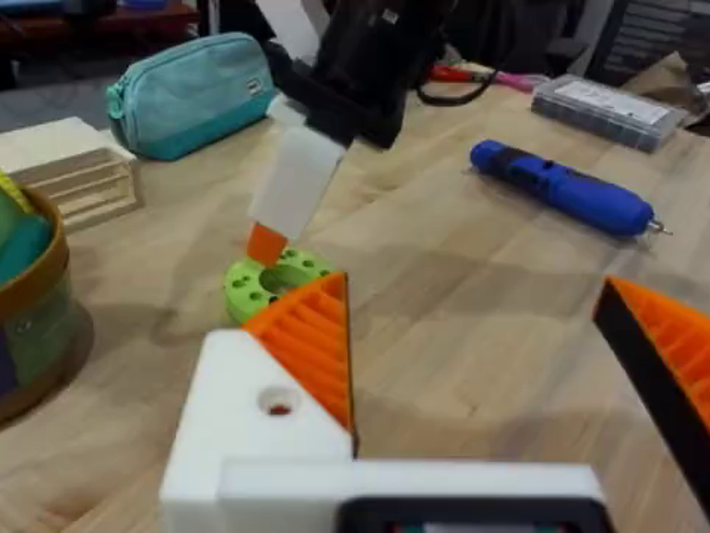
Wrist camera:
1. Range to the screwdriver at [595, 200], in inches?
21.3 inches
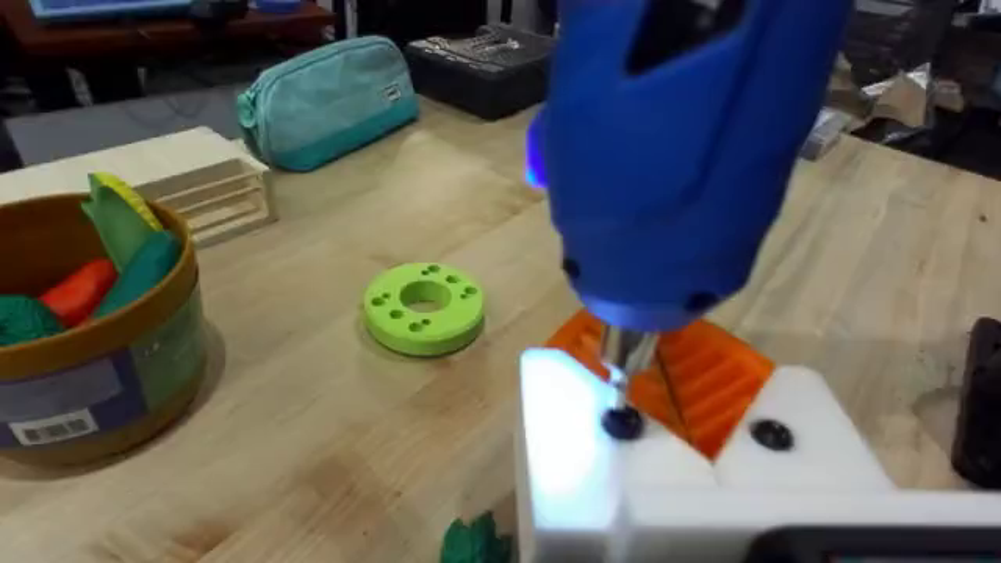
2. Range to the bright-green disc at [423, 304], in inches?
17.1 inches
